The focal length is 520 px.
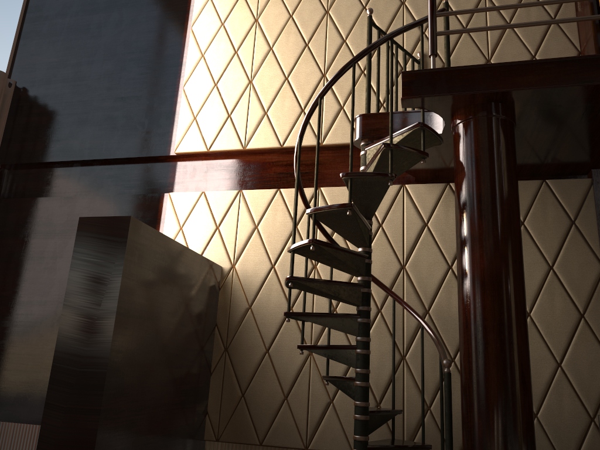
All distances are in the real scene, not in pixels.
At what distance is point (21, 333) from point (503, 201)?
11.9 ft

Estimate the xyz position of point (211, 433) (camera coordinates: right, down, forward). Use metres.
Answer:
(-0.58, 1.38, 3.44)

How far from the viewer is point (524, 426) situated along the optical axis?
222 centimetres

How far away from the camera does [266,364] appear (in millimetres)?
3489

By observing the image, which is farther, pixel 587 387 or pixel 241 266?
pixel 241 266

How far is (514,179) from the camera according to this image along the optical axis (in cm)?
257

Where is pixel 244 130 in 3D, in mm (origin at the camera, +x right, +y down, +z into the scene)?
(-433, -736, 4067)

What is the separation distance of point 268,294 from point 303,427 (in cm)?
90

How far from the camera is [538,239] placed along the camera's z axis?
3.30 meters

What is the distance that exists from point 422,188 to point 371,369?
1264 millimetres

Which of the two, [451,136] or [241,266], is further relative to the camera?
[241,266]

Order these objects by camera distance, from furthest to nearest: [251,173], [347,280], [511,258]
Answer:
[251,173], [347,280], [511,258]

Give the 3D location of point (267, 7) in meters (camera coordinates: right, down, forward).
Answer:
(-0.27, -1.82, 4.36)

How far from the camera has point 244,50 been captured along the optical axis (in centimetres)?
430

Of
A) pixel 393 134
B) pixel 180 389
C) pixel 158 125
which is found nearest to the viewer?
pixel 393 134

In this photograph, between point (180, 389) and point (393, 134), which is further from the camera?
point (180, 389)

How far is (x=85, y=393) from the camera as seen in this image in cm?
242

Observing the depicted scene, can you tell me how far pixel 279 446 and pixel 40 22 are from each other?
4.45m

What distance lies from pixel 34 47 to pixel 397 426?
15.1ft

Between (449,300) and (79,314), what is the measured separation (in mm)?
2179

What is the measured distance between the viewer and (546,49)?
12.0 ft

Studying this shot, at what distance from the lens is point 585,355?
10.0 feet

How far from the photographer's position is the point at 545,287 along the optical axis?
3.21 meters
